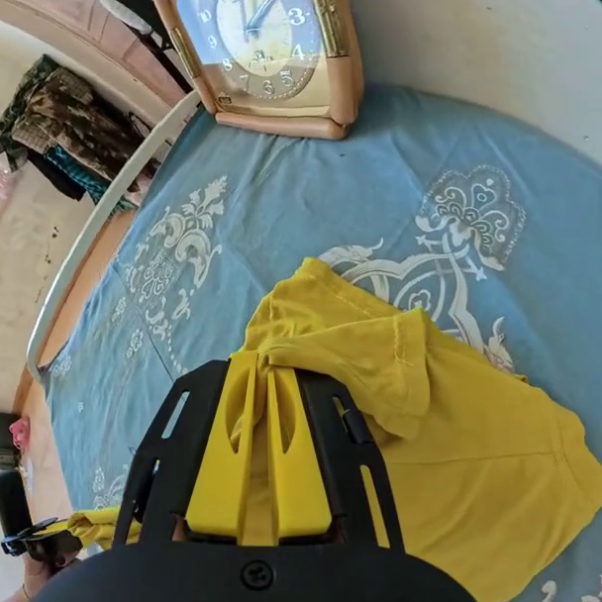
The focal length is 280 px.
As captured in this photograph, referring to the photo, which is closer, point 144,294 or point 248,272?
point 248,272

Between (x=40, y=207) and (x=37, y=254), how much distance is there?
0.501 metres

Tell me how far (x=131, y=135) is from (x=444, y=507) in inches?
87.88

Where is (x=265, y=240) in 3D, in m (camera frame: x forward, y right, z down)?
(0.381, -0.047, -0.085)

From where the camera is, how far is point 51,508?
136.4cm

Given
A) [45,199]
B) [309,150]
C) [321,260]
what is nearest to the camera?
[321,260]

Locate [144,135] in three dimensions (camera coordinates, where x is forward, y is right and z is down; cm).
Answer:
(159.0, -101.7, -121.9)

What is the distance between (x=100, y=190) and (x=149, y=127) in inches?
23.31

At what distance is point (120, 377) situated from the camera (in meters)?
0.423

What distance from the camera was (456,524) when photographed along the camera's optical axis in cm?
15.8

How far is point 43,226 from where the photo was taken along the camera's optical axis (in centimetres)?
191.8

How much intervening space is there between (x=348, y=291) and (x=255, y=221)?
19.5cm

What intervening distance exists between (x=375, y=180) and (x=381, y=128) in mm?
104

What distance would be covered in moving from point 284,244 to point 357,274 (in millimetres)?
112

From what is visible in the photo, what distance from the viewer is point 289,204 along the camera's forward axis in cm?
38.7

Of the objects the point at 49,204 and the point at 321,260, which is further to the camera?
the point at 49,204

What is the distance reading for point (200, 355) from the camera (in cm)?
35.6

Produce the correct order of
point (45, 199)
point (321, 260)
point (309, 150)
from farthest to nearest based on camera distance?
point (45, 199) > point (309, 150) > point (321, 260)

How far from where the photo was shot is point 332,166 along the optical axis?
37.8 cm

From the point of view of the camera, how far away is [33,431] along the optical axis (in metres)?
1.929

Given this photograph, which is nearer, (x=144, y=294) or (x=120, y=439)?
(x=120, y=439)

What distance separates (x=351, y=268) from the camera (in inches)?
12.18

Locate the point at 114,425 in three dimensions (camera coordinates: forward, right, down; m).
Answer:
(0.385, -0.334, 0.211)
